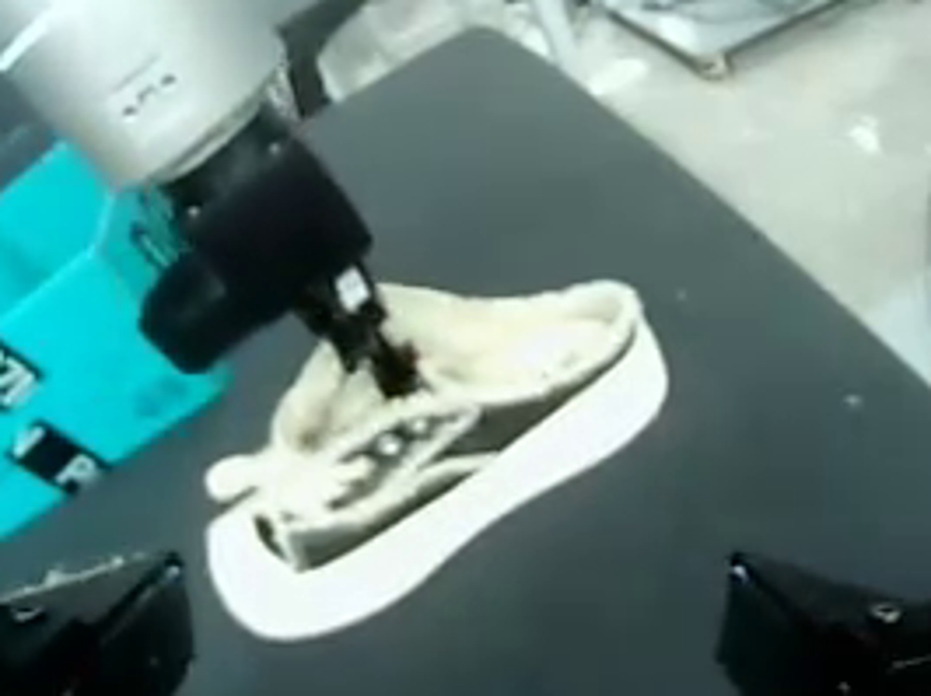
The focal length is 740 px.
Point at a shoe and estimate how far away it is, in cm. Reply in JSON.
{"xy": [551, 396], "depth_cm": 35.9}
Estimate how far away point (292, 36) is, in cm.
134.5
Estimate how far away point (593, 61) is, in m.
2.179
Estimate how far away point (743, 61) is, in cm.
183.3
